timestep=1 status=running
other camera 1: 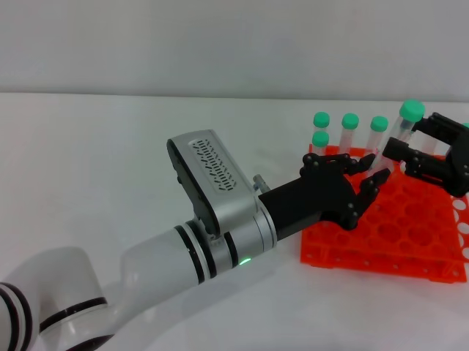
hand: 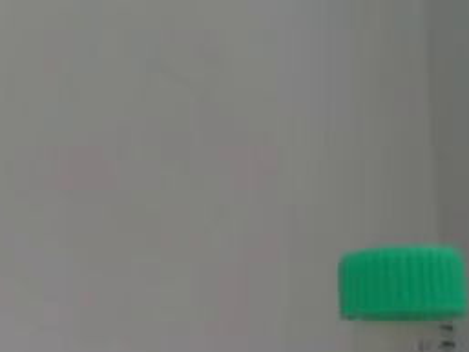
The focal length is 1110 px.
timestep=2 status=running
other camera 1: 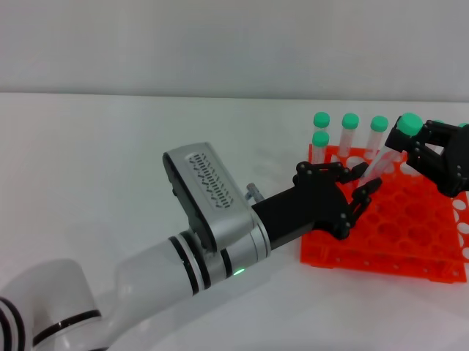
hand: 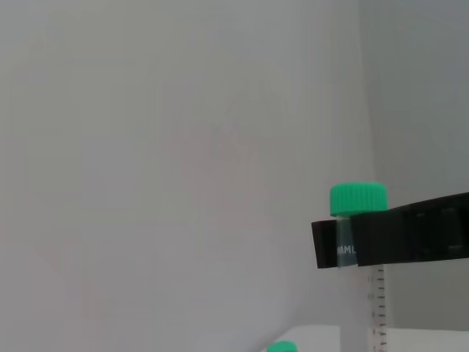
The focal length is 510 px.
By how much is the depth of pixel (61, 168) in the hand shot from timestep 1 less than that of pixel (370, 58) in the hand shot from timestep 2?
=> 18.2 in
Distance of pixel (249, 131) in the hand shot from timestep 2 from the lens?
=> 28.4 in
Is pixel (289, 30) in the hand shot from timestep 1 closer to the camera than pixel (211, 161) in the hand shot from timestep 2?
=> No
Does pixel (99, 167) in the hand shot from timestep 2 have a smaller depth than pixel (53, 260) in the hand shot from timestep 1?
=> Yes
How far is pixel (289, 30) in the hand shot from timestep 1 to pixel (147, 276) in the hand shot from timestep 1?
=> 10.8 in
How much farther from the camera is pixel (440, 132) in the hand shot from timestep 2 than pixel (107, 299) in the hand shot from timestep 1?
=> 14.5 in
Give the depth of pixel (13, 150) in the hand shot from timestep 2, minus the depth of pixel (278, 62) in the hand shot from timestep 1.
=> -16.4 in
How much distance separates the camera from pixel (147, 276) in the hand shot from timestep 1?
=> 26.6 in
